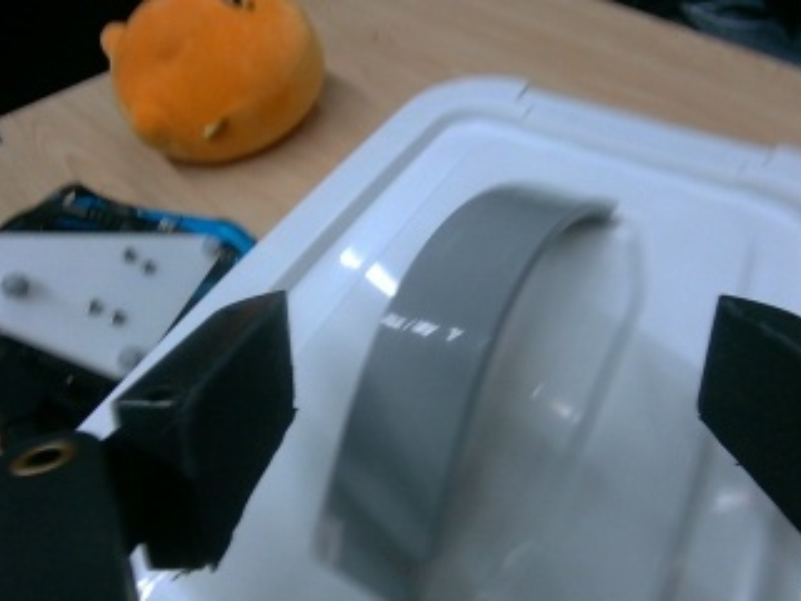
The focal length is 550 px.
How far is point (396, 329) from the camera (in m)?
0.113
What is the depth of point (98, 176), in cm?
40.6
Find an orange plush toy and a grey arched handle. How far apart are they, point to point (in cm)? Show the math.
Orange plush toy: at (216, 58), depth ≈ 35.5 cm
Grey arched handle: at (444, 316), depth ≈ 11.0 cm
Gap in the image plane ≈ 21.9 cm
Depth gap = 35.5 - 11.0 = 24.5 cm
Total distance = √(gap in the image plane² + depth gap²) = √(21.9² + 24.5²) = 32.9 cm
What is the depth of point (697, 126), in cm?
41.1
